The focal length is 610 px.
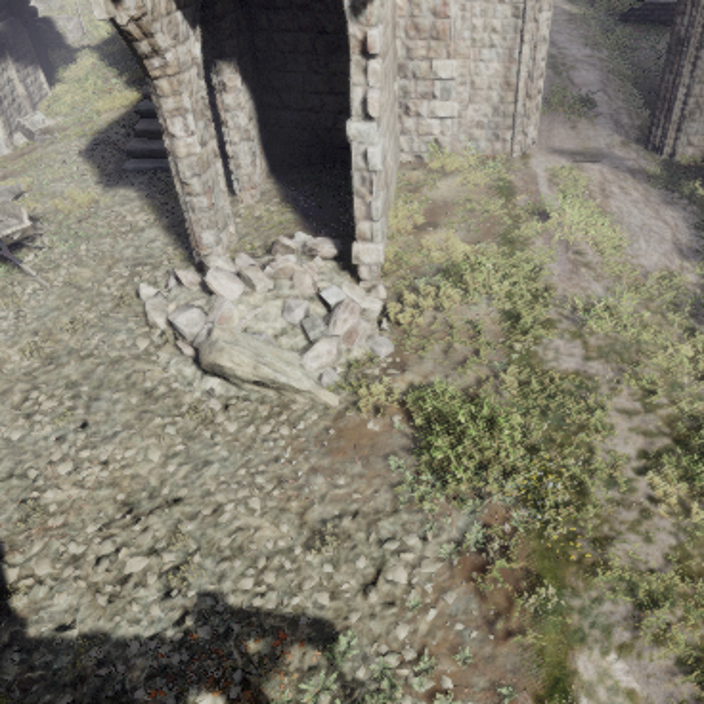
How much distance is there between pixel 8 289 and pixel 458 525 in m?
10.3

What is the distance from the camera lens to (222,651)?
6.99 meters

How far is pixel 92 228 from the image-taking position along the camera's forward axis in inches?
594

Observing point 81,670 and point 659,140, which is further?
point 659,140

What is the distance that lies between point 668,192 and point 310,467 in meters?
10.9

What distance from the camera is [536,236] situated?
12.6 metres

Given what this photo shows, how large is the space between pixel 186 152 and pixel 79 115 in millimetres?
11847

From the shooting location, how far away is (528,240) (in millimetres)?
12717

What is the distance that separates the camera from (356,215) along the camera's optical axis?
11.3 metres

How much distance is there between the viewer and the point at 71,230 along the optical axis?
1499 cm

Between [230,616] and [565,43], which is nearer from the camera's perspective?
[230,616]

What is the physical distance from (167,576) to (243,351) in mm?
3359

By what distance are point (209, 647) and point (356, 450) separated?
321cm

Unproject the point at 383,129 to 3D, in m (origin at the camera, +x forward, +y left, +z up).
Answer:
(12.14, -0.71, 4.22)

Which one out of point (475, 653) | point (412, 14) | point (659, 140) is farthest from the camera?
point (659, 140)

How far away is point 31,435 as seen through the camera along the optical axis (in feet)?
33.1

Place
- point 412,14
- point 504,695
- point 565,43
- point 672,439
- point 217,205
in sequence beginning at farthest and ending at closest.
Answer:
point 565,43, point 412,14, point 217,205, point 672,439, point 504,695

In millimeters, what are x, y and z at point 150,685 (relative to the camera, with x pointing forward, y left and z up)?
(6864, 2136, -3658)

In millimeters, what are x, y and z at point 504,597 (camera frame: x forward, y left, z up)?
(7055, -1869, -3007)

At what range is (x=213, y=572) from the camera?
25.6 feet

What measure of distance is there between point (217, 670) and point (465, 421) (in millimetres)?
4647

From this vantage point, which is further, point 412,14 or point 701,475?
point 412,14

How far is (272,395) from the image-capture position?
1004cm
